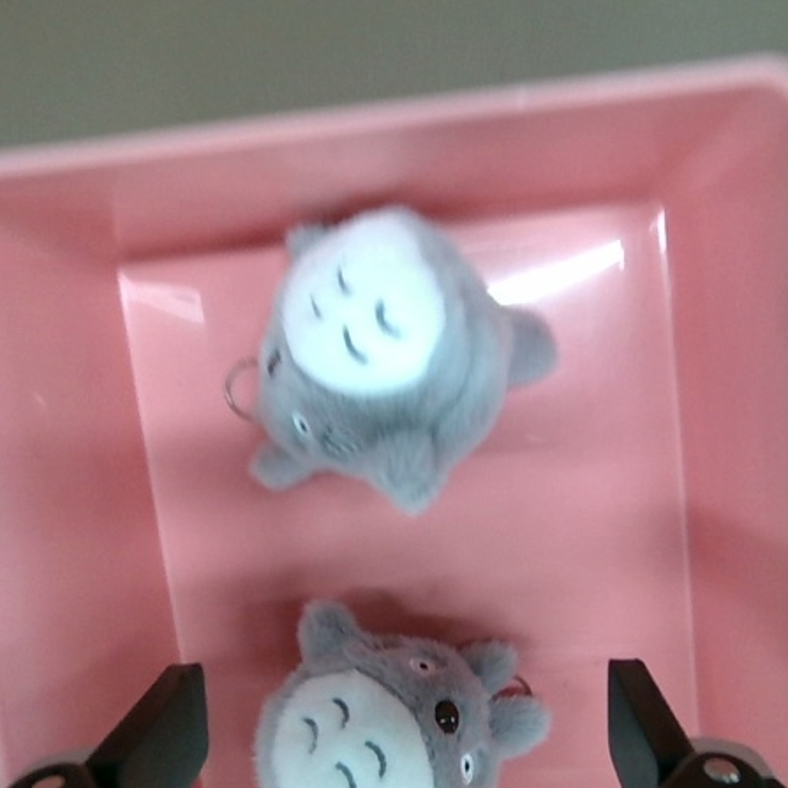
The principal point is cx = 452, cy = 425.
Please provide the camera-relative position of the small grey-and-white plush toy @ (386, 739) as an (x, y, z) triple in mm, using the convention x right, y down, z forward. (-22, 105, 227)
